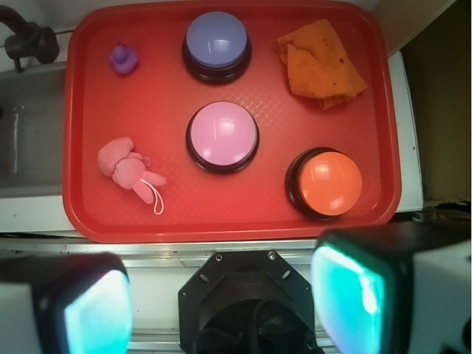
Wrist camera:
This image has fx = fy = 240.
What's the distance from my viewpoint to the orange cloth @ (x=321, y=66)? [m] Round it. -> 0.28 metres.
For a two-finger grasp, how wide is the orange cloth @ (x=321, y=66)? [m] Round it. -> 0.07 metres.
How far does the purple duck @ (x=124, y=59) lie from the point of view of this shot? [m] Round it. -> 0.28 metres.
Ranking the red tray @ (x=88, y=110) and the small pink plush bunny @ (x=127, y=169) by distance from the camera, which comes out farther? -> The red tray.
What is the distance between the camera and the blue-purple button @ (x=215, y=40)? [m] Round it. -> 0.27 metres.
